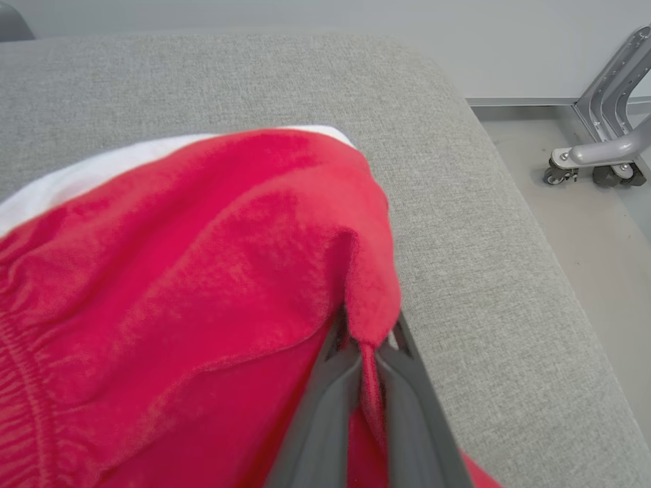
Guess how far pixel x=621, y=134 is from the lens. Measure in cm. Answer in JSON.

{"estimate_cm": 71.5}

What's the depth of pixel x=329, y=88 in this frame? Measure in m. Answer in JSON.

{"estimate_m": 0.235}

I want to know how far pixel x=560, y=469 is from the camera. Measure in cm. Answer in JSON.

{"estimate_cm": 13.0}

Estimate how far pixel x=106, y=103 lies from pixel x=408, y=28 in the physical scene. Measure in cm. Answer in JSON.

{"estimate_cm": 48.4}

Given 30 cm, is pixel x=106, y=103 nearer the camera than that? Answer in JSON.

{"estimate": true}

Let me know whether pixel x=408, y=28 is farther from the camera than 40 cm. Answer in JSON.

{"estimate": true}

